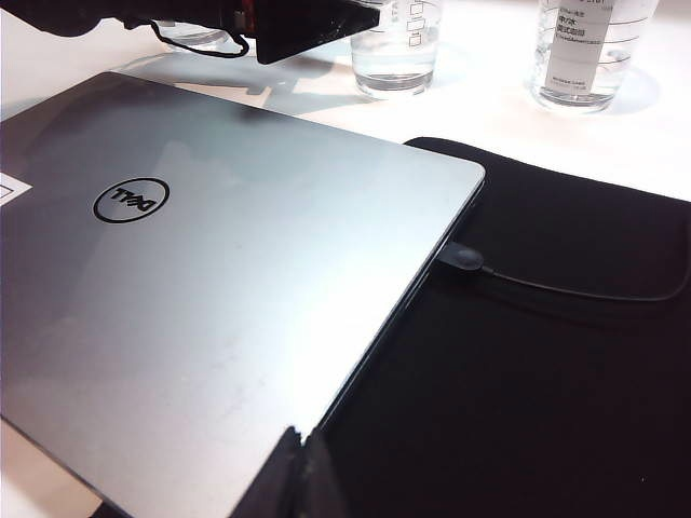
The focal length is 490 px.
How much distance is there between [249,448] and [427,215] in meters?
0.138

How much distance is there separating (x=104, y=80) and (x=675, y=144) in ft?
1.364

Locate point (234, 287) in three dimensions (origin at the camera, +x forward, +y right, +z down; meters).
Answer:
(0.217, -0.052, 0.013)

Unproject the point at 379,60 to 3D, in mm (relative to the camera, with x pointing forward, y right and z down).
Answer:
(378, 21, -151)

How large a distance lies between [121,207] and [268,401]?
0.490 ft

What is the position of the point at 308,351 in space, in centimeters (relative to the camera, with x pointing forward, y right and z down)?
(19.2, -1.7, 3.7)

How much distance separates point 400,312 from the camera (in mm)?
213

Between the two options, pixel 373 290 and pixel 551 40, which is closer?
pixel 373 290

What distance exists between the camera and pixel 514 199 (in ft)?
0.915

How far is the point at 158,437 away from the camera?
169mm

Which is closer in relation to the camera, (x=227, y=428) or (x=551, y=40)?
(x=227, y=428)

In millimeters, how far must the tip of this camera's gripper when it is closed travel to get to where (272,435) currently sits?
79

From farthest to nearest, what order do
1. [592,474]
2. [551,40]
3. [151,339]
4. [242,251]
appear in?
[551,40] → [242,251] → [151,339] → [592,474]

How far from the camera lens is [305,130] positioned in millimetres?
312

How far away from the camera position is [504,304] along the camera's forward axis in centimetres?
22.4

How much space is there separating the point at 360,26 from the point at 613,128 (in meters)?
0.189

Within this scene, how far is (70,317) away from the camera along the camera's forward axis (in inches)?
8.26

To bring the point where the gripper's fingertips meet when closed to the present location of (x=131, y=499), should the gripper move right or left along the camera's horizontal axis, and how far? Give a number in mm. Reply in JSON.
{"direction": "left", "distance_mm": 61}

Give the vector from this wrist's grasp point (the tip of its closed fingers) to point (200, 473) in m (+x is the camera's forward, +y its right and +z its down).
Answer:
(0.065, -0.040, 0.033)

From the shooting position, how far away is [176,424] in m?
0.172

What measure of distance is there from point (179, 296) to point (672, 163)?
30.1 centimetres

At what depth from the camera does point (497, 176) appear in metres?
0.295

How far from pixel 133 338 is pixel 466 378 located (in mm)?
136

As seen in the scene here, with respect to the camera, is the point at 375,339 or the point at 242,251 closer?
the point at 375,339

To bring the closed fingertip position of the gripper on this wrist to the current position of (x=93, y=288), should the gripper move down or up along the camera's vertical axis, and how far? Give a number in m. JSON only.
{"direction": "up", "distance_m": 0.023}

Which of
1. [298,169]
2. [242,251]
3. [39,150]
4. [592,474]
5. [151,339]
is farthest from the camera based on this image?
[39,150]

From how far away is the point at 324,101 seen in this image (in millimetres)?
391
